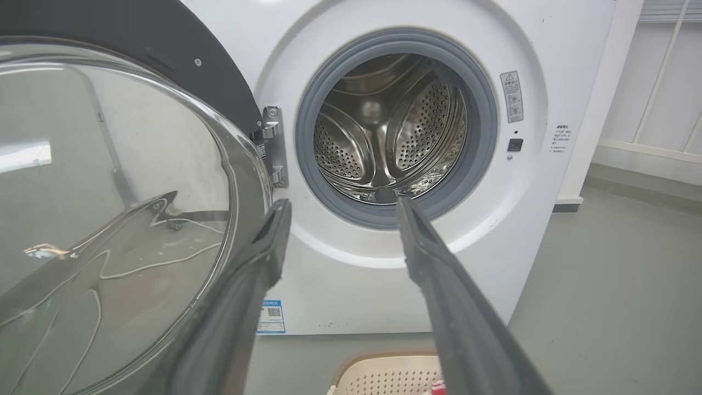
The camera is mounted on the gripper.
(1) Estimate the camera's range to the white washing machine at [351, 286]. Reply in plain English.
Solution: The z-distance from the camera to the white washing machine at [351, 286] is 57.3 cm.
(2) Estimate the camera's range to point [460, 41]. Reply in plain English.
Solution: The z-distance from the camera to point [460, 41] is 39.4 cm.
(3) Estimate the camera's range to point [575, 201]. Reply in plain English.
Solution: The z-distance from the camera to point [575, 201] is 119.0 cm.
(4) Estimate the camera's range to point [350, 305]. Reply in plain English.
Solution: The z-distance from the camera to point [350, 305] is 59.9 cm.
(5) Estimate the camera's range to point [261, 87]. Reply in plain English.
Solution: The z-distance from the camera to point [261, 87] is 41.9 cm.
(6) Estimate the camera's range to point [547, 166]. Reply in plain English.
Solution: The z-distance from the camera to point [547, 166] is 45.9 cm.
